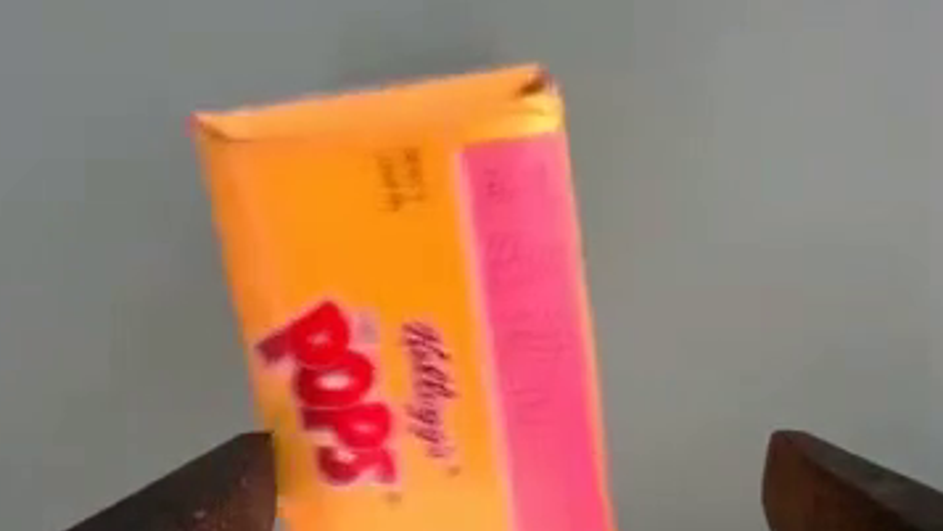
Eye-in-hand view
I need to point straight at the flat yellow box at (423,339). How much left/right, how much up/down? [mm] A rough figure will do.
16 millimetres left and 19 millimetres up
